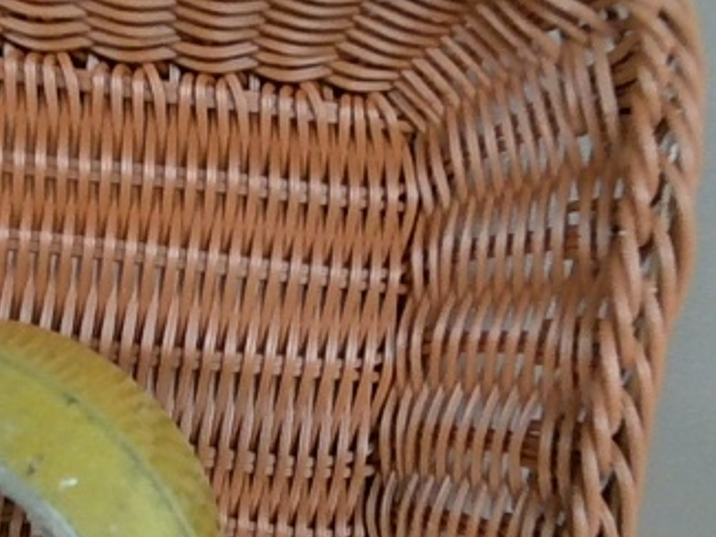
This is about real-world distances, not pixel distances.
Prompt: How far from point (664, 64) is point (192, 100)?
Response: Around 10.8 cm.

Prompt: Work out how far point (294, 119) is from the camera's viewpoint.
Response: About 22.2 cm from the camera.

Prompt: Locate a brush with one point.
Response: I can't find the brush in this picture.

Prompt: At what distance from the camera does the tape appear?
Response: The tape sits about 11.2 cm away.

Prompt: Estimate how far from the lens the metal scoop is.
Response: This image doesn't seem to have a metal scoop in it.

